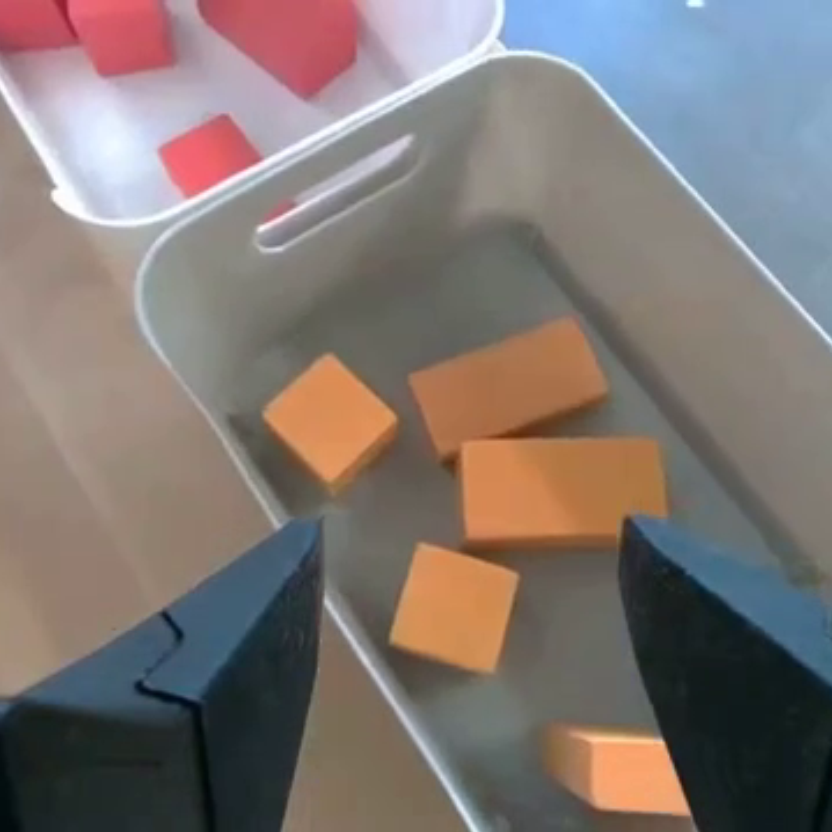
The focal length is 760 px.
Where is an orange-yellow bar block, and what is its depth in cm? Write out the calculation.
Position in the image: (550, 487)
Edges: (462, 492), (666, 492)
Size in pixels = 666 - 462 = 204 px
Actual size ~ 6.0 cm
Depth = focal length * actual size / size in pixels = 760 * 6.0 / 204 = 22.4 cm
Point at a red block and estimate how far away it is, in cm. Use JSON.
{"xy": [293, 35], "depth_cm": 28.5}
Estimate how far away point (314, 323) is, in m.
0.265
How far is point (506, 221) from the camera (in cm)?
26.8
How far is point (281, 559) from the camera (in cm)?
8.9
